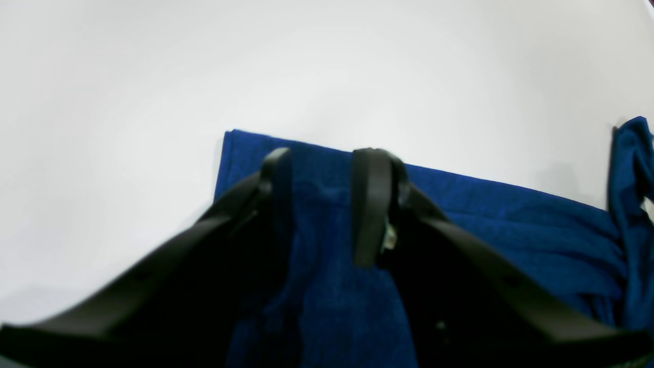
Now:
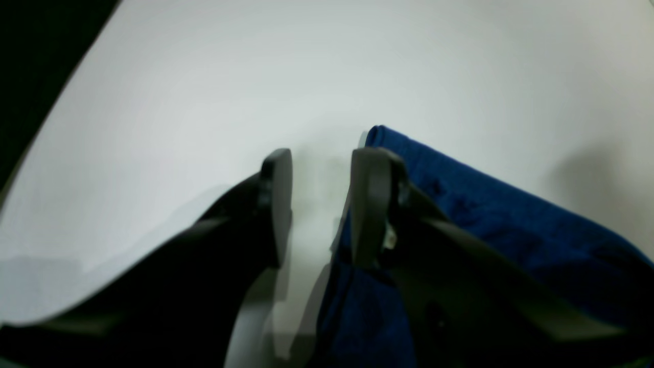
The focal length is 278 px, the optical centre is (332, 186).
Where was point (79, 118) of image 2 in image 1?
out of view
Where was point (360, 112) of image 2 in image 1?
[209, 117]
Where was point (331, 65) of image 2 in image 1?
[159, 67]
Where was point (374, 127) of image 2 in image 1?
[227, 132]
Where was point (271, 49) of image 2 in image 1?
[71, 62]
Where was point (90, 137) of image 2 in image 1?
out of view
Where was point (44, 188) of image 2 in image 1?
out of view
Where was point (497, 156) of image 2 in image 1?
[392, 134]
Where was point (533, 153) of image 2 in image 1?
[435, 122]
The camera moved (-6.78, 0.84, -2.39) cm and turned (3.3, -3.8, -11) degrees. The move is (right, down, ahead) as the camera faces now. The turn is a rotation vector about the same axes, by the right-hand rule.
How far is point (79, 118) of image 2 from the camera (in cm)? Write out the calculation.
In image 1: out of view, so can't triangulate
Depth ≈ 13.5 cm
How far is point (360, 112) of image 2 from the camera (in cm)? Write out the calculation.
In image 1: (209, 117)
Lens distortion: small
Corrected for the turn = (209, 117) rotated by (-3.3, 3.8, 11) degrees = (245, 116)
Disparity in x = 245 - 360 = -115 px
Pixels from centre = 245 - 332 = -87 px
Depth = (focal length · move right - pixels from centre · move ahead) / disparity = (278 · (-6.78) - (-87) · (-2.39)) / (-115) = (-1884.84 - 207.93) / (-115) = -2092.77 / (-115) = 18.2 cm
